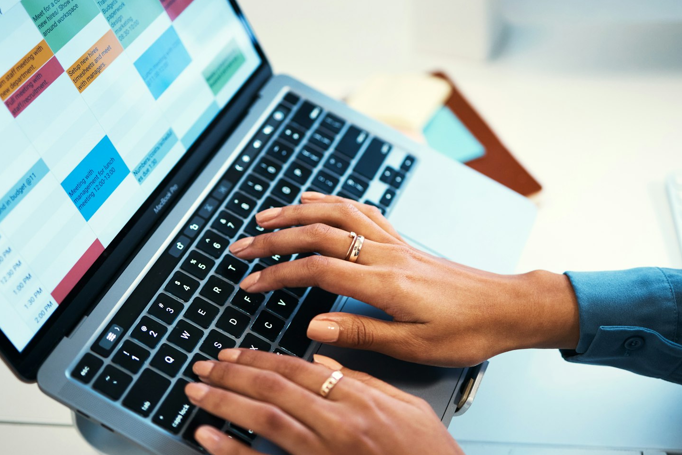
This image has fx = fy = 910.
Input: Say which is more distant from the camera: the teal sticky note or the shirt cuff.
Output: the teal sticky note
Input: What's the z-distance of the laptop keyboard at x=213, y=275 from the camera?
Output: roughly 57.1 cm
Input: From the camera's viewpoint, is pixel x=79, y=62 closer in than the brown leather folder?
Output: yes
